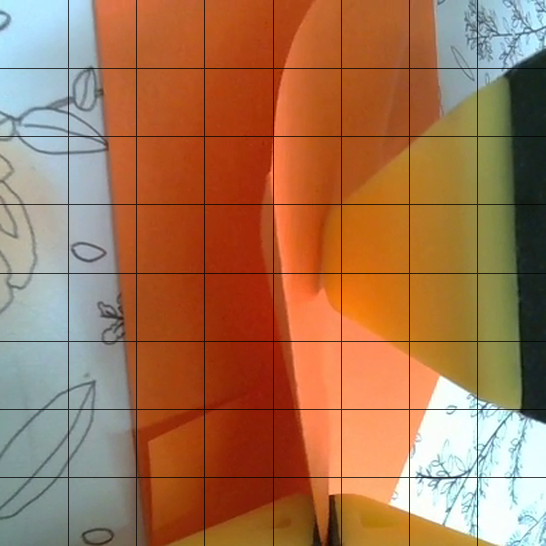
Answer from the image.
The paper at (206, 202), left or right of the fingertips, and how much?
Left: 0.8 in.
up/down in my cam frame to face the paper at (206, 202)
Up.
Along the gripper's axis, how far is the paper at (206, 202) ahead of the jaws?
0.7 in.
